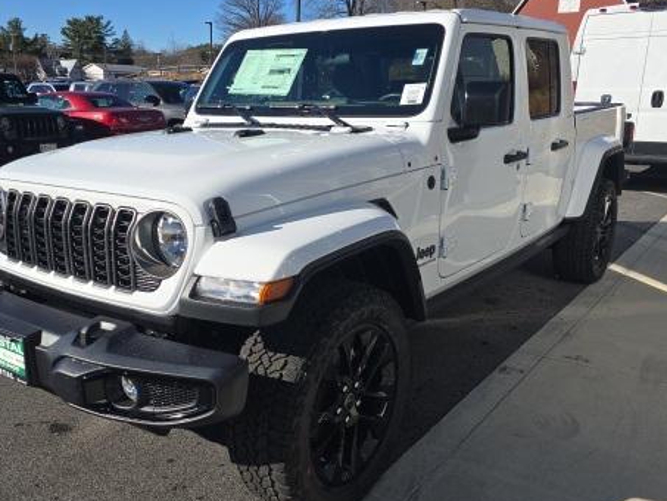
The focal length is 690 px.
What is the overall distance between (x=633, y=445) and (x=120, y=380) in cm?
236

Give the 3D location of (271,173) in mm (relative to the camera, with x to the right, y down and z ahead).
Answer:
(-232, -288, 2557)

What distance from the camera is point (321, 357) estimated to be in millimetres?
2371

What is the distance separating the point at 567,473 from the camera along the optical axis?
2998 millimetres

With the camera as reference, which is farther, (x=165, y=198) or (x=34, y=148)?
(x=34, y=148)

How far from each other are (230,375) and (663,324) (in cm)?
384

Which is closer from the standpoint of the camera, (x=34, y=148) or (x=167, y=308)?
(x=167, y=308)

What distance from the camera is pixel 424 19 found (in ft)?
11.8

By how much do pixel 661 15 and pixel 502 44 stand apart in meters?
7.44

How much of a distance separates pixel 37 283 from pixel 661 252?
20.6 ft

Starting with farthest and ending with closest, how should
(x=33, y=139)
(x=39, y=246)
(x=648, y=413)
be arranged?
(x=33, y=139), (x=648, y=413), (x=39, y=246)

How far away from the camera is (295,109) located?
3.58 meters

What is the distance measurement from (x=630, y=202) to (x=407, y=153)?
786 cm

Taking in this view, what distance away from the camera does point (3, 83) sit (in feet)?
37.9

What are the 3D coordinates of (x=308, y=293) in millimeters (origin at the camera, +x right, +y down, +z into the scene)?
(-94, 160, 2527)

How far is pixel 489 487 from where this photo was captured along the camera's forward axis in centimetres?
288

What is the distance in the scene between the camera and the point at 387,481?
9.56 feet

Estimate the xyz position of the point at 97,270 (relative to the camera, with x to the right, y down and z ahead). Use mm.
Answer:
(-867, 73, 2475)

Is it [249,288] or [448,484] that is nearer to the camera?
[249,288]

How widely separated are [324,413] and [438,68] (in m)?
1.80

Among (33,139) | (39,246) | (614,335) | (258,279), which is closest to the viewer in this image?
(258,279)

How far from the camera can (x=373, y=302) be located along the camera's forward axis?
2.61 meters

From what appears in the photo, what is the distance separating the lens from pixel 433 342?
4.42m
